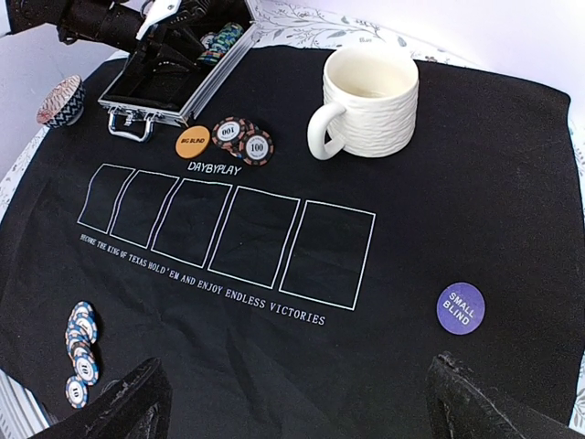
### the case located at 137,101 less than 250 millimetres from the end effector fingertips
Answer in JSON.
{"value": false}

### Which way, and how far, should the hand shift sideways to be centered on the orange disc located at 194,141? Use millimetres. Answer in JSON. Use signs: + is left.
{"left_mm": 126}

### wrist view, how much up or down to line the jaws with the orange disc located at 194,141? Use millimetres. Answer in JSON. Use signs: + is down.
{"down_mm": -16}

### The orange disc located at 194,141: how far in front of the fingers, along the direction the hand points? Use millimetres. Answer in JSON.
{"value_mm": 316}

